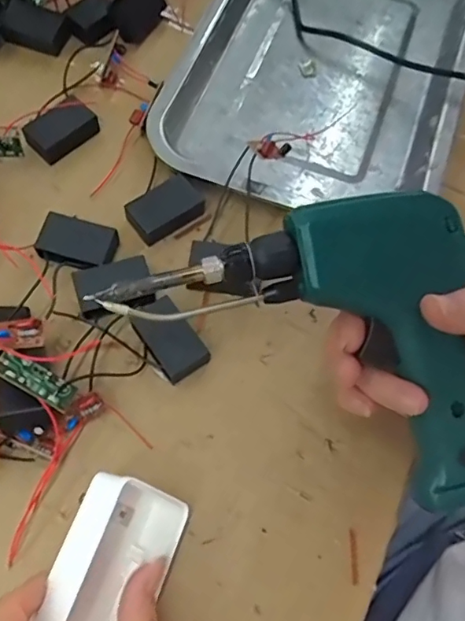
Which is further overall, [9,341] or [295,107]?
[295,107]

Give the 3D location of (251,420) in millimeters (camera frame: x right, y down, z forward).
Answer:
(11, 67, 322)

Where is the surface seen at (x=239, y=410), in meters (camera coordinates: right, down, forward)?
(0.004, 0.061, 0.324)

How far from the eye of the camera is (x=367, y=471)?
12.38 inches

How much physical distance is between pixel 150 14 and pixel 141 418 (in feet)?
1.12

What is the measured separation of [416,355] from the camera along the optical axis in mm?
275

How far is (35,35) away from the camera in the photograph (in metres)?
0.41

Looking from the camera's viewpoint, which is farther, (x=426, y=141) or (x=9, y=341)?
(x=426, y=141)

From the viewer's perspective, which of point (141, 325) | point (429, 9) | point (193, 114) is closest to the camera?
point (141, 325)

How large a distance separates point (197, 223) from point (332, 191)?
10.5 centimetres

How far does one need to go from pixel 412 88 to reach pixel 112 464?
370mm

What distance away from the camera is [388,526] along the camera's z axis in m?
0.30

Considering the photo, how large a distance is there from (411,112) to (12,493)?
0.40m

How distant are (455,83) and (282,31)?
0.15 m

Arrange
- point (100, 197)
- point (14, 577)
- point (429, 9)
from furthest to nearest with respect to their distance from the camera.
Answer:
point (429, 9)
point (100, 197)
point (14, 577)

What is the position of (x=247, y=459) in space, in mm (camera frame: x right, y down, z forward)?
(9, 88, 313)

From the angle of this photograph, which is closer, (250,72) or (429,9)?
(250,72)

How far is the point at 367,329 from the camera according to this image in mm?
274

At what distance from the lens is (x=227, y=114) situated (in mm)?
414

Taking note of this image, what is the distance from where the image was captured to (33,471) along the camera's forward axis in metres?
0.30

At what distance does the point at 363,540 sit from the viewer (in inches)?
11.76

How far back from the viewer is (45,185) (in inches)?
14.85
